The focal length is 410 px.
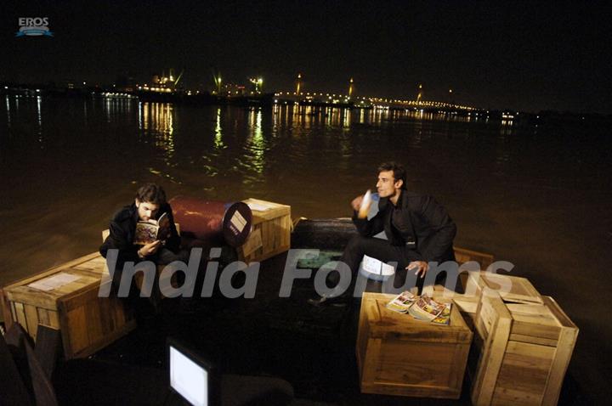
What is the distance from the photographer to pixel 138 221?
429 centimetres

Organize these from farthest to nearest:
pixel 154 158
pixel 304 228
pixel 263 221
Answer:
pixel 154 158
pixel 304 228
pixel 263 221

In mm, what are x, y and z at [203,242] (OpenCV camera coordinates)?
(-1269, 490, 5105)

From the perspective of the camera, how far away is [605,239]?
8.77 metres

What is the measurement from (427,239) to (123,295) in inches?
128

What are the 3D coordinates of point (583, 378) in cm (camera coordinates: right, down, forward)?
(272, 172, 404)

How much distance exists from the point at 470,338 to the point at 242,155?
15786mm

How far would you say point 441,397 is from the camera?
11.3 ft

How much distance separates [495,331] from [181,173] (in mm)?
12128

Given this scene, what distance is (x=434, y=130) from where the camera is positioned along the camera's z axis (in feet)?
160

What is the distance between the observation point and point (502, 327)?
3.14 metres

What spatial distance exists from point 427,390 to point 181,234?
3.41 m

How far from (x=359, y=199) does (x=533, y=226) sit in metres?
6.33

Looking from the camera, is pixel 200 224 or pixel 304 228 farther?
pixel 304 228

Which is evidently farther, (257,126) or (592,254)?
(257,126)

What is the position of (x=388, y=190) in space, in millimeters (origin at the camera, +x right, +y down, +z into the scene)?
(953, -142, 4734)

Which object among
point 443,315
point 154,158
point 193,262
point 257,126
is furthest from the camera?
point 257,126

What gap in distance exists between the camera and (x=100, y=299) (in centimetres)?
384

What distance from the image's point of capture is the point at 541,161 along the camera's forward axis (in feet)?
71.9

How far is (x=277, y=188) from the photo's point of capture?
12086 mm

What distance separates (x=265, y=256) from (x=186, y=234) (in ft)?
4.20

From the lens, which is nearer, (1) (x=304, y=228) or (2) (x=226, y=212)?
(2) (x=226, y=212)

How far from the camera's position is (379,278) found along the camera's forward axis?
535 centimetres
